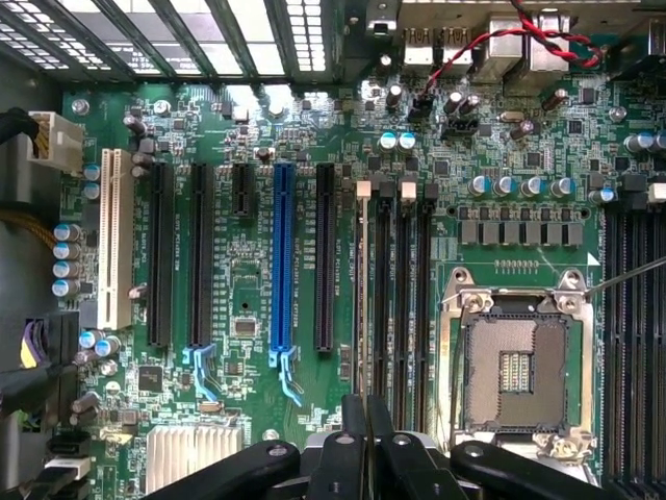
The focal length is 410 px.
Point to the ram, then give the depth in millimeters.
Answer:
(364, 291), 198 millimeters

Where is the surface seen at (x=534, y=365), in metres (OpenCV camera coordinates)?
(0.100, 0.055, 0.201)

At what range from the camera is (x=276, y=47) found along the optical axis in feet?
0.570

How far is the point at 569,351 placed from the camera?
0.203m

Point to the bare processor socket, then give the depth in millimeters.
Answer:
[515, 370], 202 millimeters

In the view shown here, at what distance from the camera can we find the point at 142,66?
0.634ft

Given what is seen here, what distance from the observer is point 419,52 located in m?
0.190

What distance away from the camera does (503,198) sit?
204 millimetres

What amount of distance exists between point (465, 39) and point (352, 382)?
173 millimetres

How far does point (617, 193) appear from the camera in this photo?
0.203 meters

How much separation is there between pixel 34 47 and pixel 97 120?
39mm

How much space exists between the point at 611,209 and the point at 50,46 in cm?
26.8

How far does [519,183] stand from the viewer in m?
0.204

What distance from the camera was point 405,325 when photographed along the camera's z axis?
0.203m

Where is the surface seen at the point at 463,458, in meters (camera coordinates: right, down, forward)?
(0.031, 0.048, 0.095)

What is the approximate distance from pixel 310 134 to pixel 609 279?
165 millimetres
